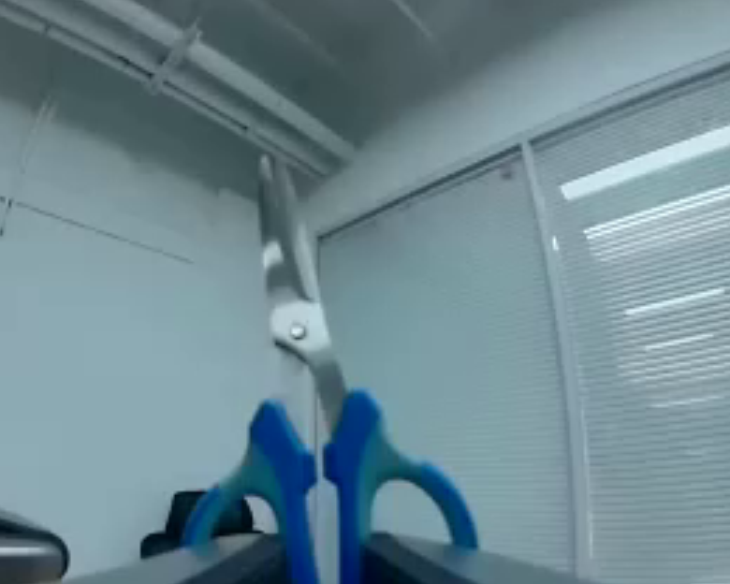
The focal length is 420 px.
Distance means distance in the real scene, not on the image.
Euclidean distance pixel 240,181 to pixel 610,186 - 178 cm.
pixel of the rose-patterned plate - Not visible.
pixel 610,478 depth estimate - 107 cm.
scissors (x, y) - 360,439
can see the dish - No.
